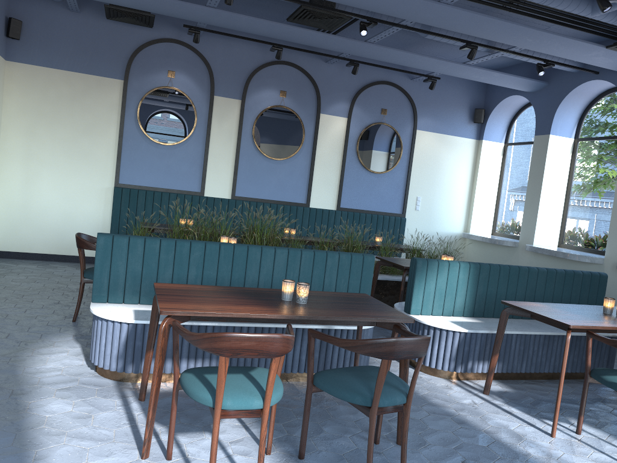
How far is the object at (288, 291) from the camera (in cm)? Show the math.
Edge pixels: (289, 279), (286, 301)
Physical span: about 13.3 cm
Span in the image = sqrt((289 - 286)^2 + (301 - 279)^2) = 22 px
Focal length: about 530 px
Depth = focal length * physical span / span in the image = 530 * 13.3 / 22 = 320.4 cm
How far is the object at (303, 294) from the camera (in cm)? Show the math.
Edge pixels: (303, 282), (301, 303)
Physical span: about 13.0 cm
Span in the image = sqrt((303 - 301)^2 + (303 - 282)^2) = 21 px
Depth = focal length * physical span / span in the image = 530 * 13.0 / 21 = 328.1 cm
